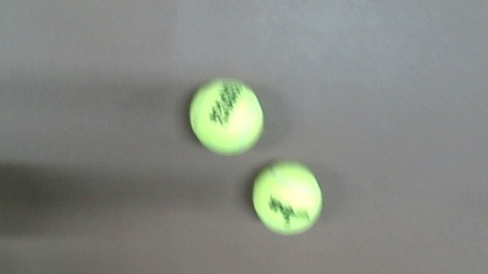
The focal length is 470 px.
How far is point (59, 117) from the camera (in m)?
0.47
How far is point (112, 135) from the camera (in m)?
0.48
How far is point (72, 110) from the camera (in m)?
0.47
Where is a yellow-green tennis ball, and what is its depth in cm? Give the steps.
Pixel: (287, 193)
Endpoints: (287, 162), (287, 233)
Apparent size = 233 − 162 = 71 px
Real size ≈ 6.9 cm
Depth = focal length × real size / apparent size = 470 × 6.9 / 71 = 45.7 cm
